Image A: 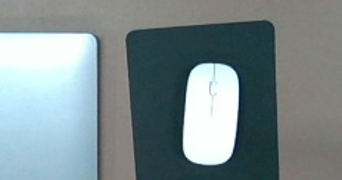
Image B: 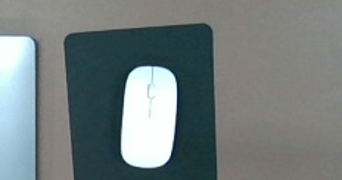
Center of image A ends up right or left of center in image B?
left

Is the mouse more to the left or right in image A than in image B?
right

